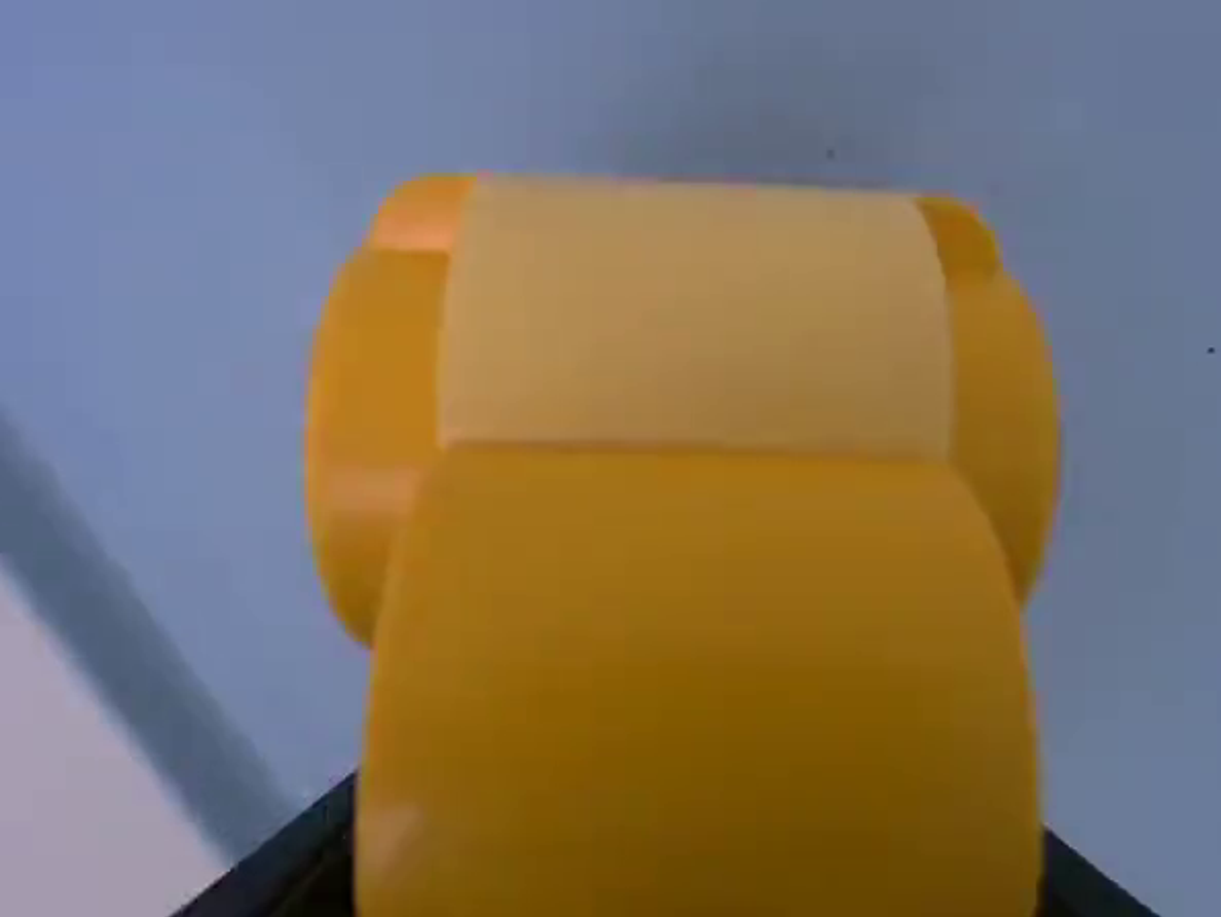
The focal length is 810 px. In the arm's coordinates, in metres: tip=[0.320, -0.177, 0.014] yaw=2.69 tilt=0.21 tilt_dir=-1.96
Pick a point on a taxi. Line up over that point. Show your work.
Taxi: pixel (699, 720)
Going straight down, the gripper lands at: (670, 638)
Error right in the picture ≈ 0.003 m
Error up in the picture ≈ 0.028 m (as if seen from straight overhead; perspective puts the point's pixel below the landing spot)
Picture right, in the arm's axes = (cos(yaw), sin(yaw)) = (cos(2.69), sin(2.69)) = (-0.900, 0.436)
Picture up, in the arm's axes = (-sin(yaw), cos(yaw)) = (-0.436, -0.900)
Move = error right · picture right + error up · picture up = 0.003 · (-0.900, 0.436) + 0.028 · (-0.436, -0.900) = (-0.015, -0.024) m
New position = tip + move = (0.320, -0.177) + (-0.015, -0.024) = (0.305, -0.201) m
Length of the move = √((-0.015)² + (-0.024)²) = 0.028 m
Lined up before moving (within 0.02 m)? 0.028 ≥ 0.02, so no
